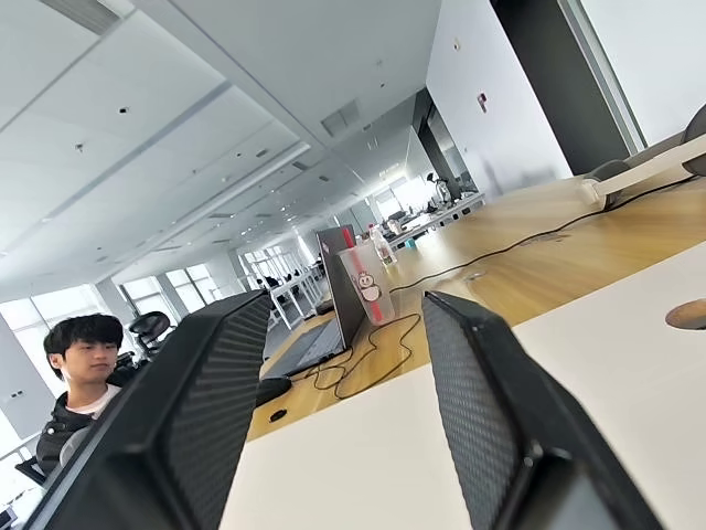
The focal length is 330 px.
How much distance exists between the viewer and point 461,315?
0.073 meters

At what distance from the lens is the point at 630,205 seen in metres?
0.593

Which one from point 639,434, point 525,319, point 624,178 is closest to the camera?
point 639,434

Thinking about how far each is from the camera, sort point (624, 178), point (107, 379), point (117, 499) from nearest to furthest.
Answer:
point (117, 499), point (624, 178), point (107, 379)

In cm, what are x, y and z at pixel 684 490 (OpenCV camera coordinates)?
(15.6, 9.8, 15.4)

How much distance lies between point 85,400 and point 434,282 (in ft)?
3.466

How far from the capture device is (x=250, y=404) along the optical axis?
3.30 inches

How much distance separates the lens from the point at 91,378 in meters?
0.980

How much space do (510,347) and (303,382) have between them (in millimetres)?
601

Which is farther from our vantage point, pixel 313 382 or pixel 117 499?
pixel 313 382

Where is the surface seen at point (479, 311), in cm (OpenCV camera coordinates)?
(2.8, 0.6, 7.4)

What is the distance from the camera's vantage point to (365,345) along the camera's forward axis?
2.098 ft

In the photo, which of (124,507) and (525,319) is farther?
(525,319)

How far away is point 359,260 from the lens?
0.649 m

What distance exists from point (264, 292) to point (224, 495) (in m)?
0.049

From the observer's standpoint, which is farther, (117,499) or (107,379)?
(107,379)

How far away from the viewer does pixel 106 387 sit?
1024mm

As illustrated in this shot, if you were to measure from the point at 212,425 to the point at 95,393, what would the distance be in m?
1.225

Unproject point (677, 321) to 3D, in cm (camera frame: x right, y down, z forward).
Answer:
(26.1, 3.2, 26.8)

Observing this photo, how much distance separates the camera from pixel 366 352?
0.600 metres

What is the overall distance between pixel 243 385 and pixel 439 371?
0.162 ft

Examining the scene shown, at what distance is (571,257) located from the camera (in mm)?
517

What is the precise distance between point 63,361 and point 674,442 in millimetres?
1294
